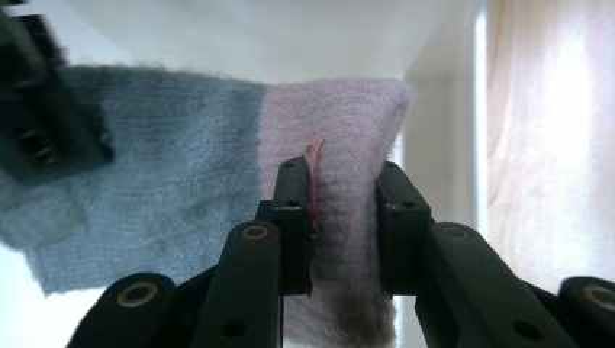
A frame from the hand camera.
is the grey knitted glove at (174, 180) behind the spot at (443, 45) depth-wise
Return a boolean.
False
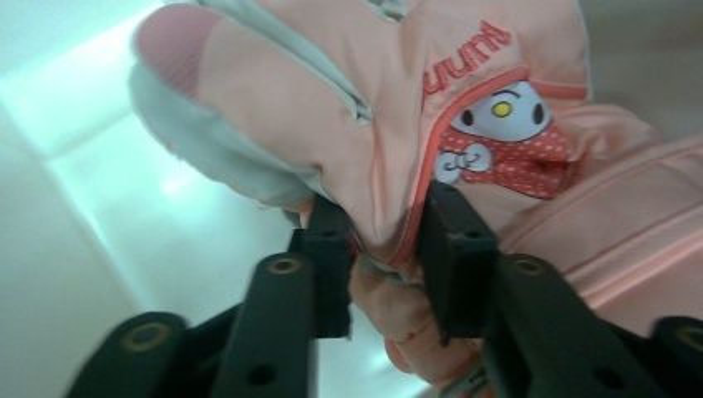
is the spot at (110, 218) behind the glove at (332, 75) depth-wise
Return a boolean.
True
